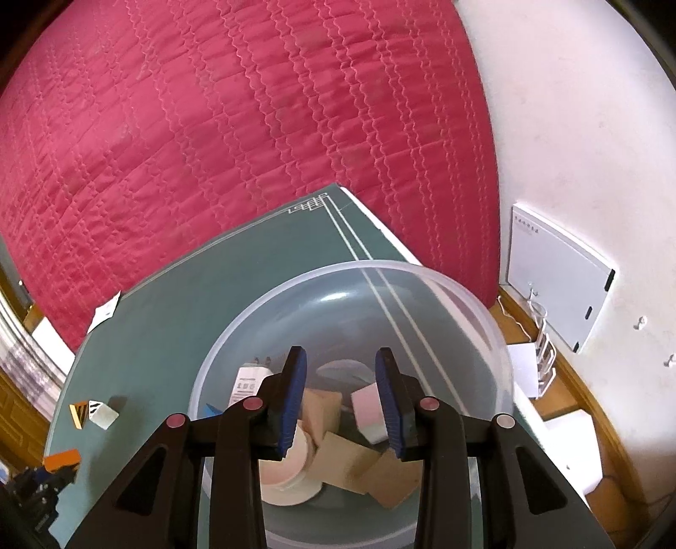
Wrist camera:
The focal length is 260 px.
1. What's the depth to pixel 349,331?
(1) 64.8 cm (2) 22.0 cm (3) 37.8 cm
2
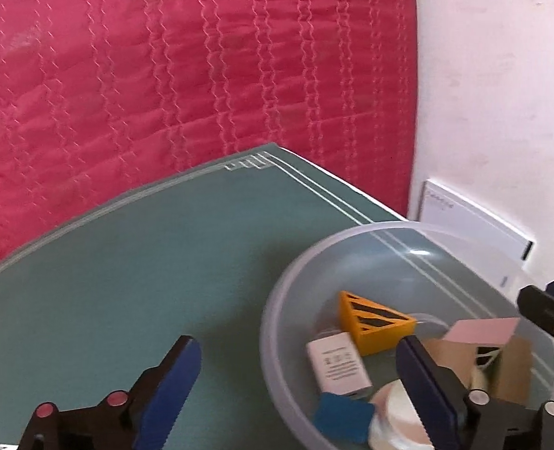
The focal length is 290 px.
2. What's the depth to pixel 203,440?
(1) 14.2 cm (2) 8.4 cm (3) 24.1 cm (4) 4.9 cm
1
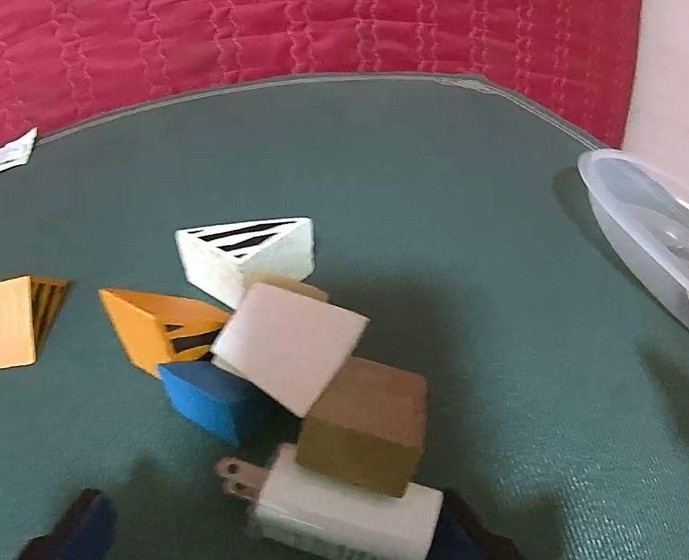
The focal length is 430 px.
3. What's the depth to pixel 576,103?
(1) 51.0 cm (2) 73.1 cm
2
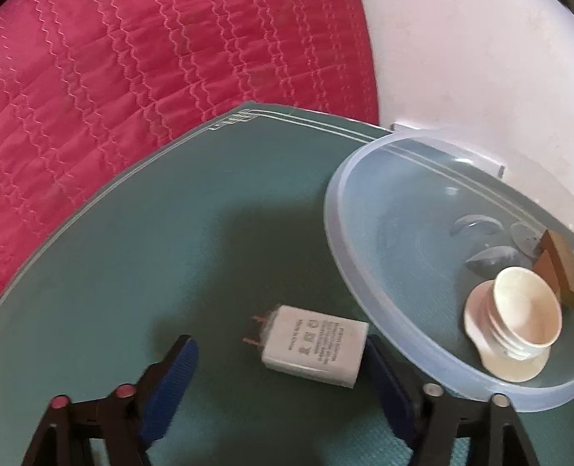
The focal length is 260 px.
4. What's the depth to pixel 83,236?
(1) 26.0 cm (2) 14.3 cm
1
